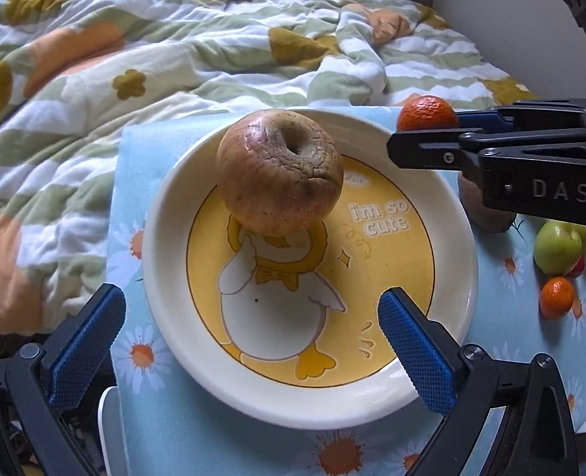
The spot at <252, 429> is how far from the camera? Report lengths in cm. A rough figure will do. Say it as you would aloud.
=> Fourteen centimetres
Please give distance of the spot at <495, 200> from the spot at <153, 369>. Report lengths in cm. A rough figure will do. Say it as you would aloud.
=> Eighteen centimetres
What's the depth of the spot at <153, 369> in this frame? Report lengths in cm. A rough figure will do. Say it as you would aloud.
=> Fifteen centimetres
